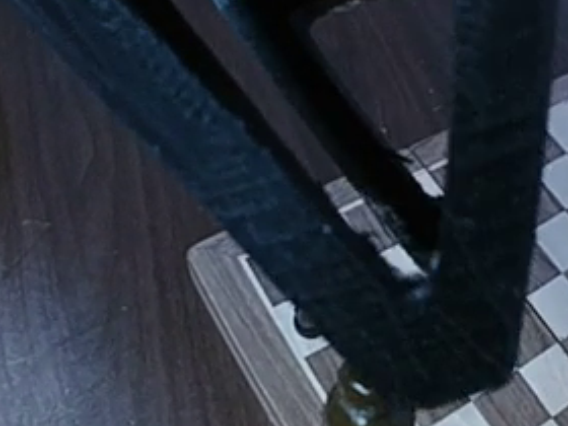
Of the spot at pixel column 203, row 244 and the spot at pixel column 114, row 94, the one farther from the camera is the spot at pixel column 203, row 244.
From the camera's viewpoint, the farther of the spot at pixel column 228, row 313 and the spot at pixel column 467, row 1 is the spot at pixel column 228, row 313.
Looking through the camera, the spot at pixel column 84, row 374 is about 35.0 cm away.
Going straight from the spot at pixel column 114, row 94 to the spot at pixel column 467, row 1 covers 3.5 cm.
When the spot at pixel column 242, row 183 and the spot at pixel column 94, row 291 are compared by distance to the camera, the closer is the spot at pixel column 242, row 183.
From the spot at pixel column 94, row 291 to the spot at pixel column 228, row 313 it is 8.3 cm.
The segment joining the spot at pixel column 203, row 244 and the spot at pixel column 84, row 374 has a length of 9.5 cm.
